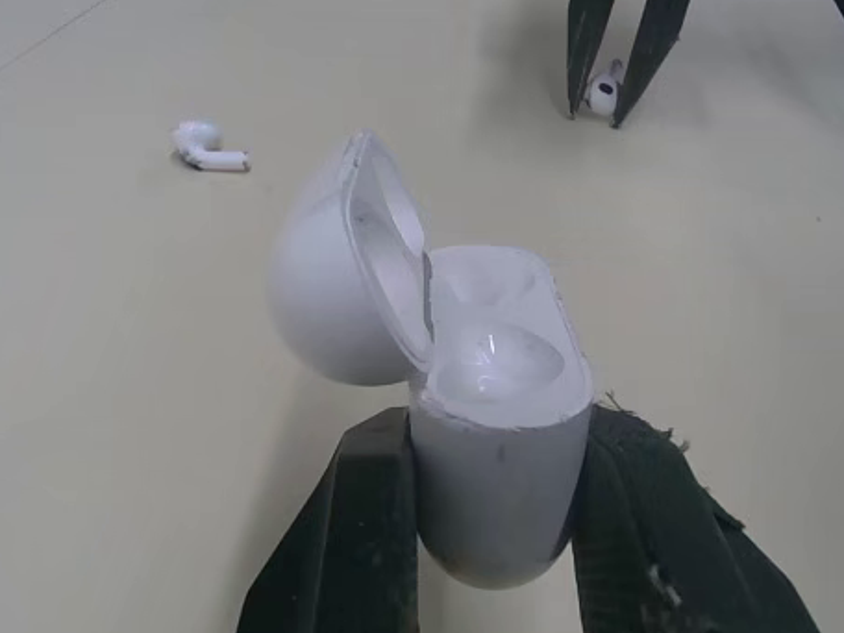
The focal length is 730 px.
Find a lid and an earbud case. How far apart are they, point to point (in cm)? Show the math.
Lid: pixel (350, 273), depth ≈ 7.4 cm
Earbud case: pixel (461, 322), depth ≈ 8.5 cm
Gap in the image plane ≈ 1.3 cm
Depth gap = 8.5 - 7.4 = 1.1 cm
Straight-line distance = sqrt(gap in the image plane^2 + depth gap^2) = sqrt(1.3^2 + 1.1^2) = 1.7 cm
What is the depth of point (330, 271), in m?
0.07
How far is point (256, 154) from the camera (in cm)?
26.1
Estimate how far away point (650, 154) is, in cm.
27.7
